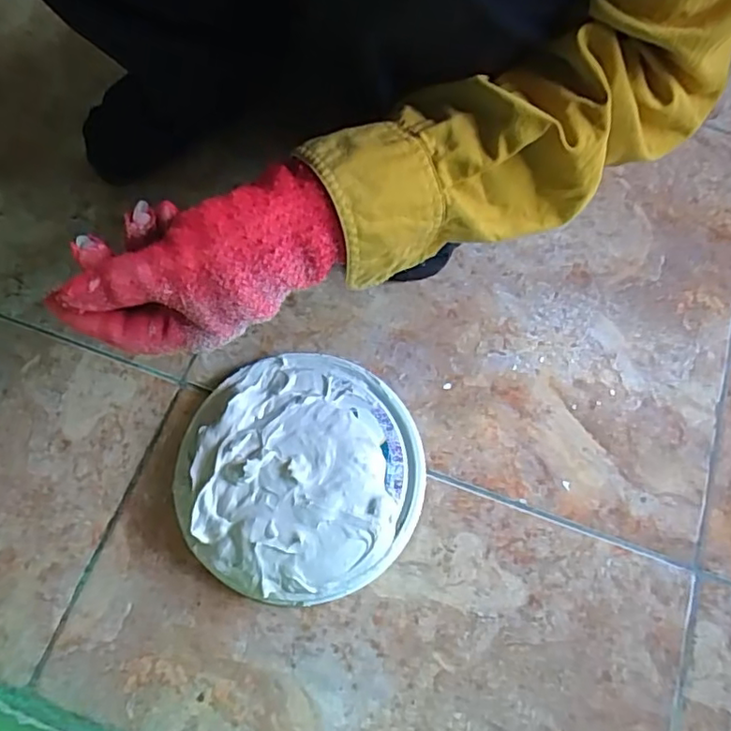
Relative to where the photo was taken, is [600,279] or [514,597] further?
[600,279]

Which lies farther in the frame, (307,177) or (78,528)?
(78,528)

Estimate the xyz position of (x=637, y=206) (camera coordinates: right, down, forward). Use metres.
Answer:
(0.240, -0.140, 0.523)

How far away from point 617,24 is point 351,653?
39.2cm

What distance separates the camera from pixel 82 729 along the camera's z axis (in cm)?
37.5

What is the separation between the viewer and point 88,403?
0.453 m

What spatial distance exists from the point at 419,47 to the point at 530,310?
253 millimetres

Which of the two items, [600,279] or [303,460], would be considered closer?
[303,460]

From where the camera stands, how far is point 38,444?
1.449 feet

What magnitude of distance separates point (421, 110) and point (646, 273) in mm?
291

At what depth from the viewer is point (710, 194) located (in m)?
0.537

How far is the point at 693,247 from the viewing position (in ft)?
1.693

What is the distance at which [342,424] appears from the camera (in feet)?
1.395

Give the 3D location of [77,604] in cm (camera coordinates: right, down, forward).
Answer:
(-19.7, 16.4, 40.5)

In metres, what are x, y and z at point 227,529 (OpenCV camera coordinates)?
(-0.093, 0.110, 0.397)

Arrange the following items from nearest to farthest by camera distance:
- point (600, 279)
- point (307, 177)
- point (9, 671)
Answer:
point (307, 177), point (9, 671), point (600, 279)

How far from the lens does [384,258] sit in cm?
30.4

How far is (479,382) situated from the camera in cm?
46.6

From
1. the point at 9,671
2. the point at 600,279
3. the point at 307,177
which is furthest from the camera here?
the point at 600,279

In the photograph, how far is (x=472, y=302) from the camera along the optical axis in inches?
19.17

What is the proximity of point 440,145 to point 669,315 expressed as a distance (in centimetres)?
30.2

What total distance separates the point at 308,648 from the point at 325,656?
0.012 meters

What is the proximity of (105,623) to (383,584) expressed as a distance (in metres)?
0.190
